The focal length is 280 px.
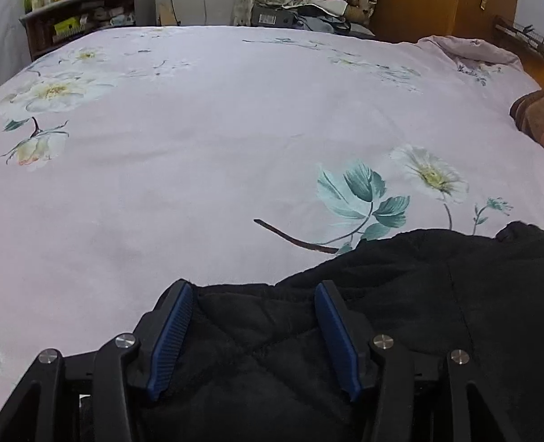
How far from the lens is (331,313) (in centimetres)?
9.7

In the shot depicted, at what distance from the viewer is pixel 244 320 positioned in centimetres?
12.2

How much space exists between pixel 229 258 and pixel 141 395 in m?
0.12

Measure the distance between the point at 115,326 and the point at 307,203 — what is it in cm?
16.0

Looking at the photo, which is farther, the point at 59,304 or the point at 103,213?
the point at 103,213

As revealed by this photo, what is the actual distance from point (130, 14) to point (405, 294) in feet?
5.00

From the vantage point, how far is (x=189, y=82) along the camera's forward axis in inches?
13.29

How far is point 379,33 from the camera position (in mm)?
1333

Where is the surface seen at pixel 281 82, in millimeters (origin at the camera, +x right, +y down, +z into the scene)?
(17, -205, 377)

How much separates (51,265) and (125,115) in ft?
0.63

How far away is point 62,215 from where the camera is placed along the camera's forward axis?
16.0 centimetres

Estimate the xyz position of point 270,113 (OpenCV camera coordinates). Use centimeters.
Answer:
(0.0, -12.2, 30.2)

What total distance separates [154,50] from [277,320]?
57.3cm

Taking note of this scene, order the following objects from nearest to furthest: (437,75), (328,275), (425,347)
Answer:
(425,347), (328,275), (437,75)

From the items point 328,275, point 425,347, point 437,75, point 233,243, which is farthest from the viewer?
point 437,75

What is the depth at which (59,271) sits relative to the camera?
0.438 feet

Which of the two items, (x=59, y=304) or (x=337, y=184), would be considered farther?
(x=337, y=184)

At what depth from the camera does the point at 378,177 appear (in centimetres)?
25.2

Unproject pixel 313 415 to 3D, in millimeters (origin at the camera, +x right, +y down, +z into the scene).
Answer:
(16, 69, 80)

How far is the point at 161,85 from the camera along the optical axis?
32.3cm

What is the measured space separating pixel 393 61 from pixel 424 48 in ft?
1.63

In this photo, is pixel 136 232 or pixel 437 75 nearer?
pixel 136 232

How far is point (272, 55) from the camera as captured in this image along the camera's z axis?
0.49 meters
